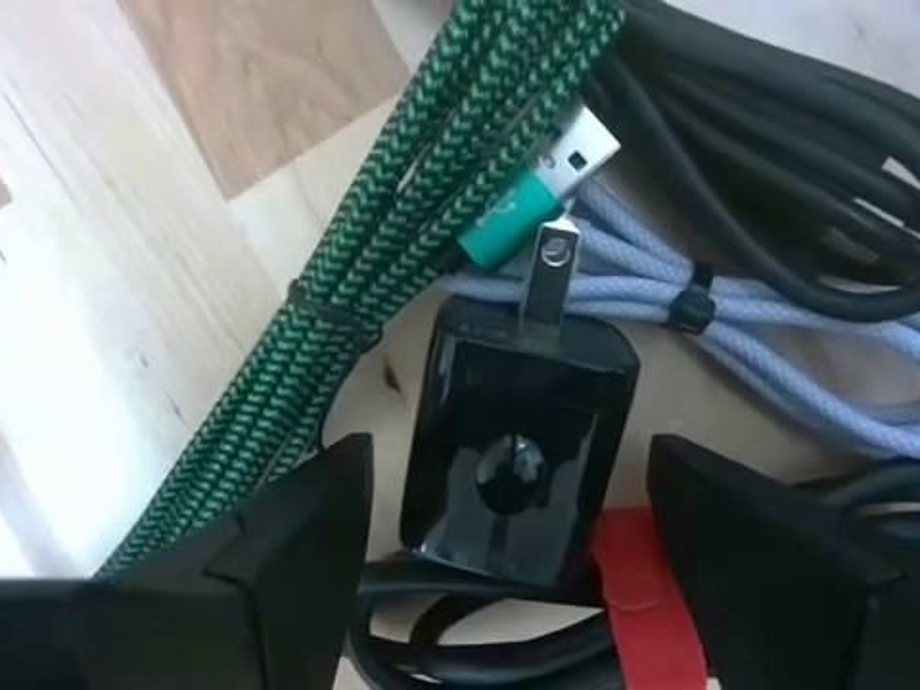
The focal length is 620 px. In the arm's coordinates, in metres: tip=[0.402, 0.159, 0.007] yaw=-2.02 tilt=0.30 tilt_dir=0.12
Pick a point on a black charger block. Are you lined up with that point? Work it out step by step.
Black charger block: pixel (514, 451)
Going straight down, the gripper lands at: (514, 455)
Offset right in the picture: about 0.000 m
Offset up in the picture: about 0.004 m
Picture right, in the arm's axes = (cos(yaw), sin(yaw)) = (cos(-2.02), sin(-2.02)) = (-0.434, -0.901)
Picture up, in the arm's axes = (-sin(yaw), cos(yaw)) = (0.901, -0.434)
Move = offset right * picture right + offset up * picture up = 0.000 * (-0.434, -0.901) + 0.004 * (0.901, -0.434) = (0.004, -0.002) m
Target = tip + move = (0.402, 0.159) + (0.004, -0.002) = (0.406, 0.157) m
Length of the move = sqrt(0.004^2 + (-0.002)^2) = 0.004 m
Lined up (within 0.02 m)? 0.004 < 0.02, so yes
